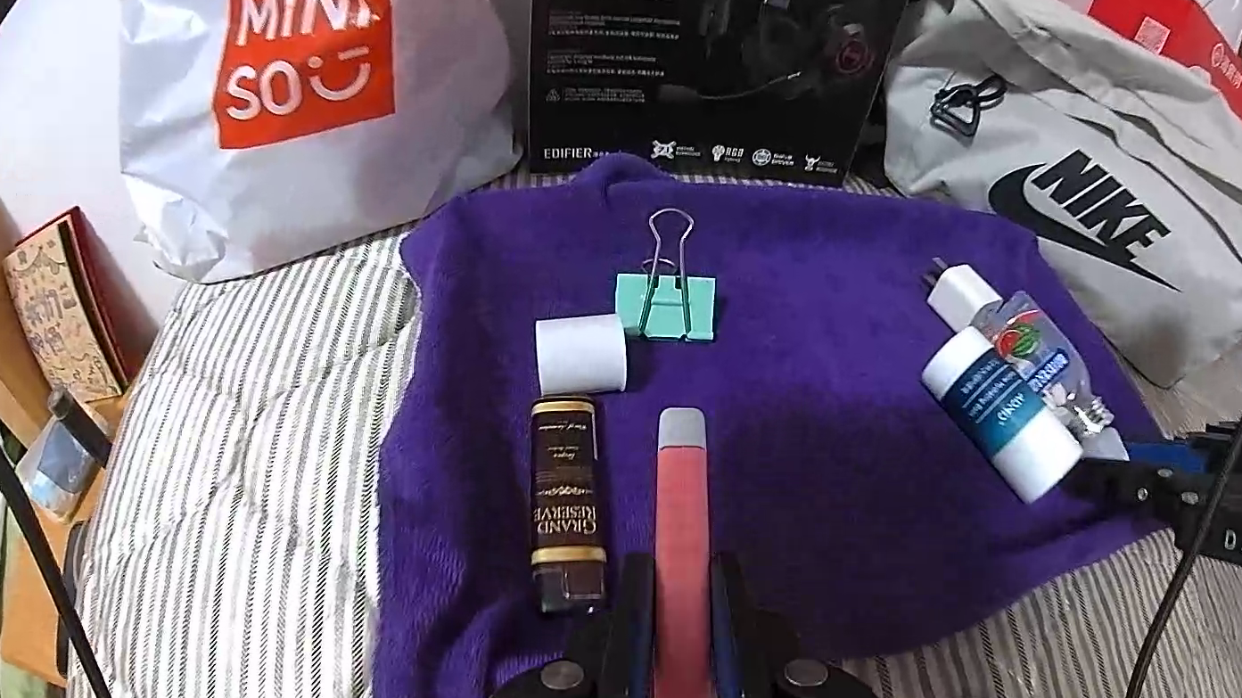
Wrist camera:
Q1. Which direction word would mislead someone about where the blue-and-white bottle near <999, 408> is relative to the teal binder clip, left or right?
A1. left

Q2. If a laser dot intended for the blue-and-white bottle near <999, 408> fell on the brown tube, would the dot be off to the left or right of where it should be?
A2. left

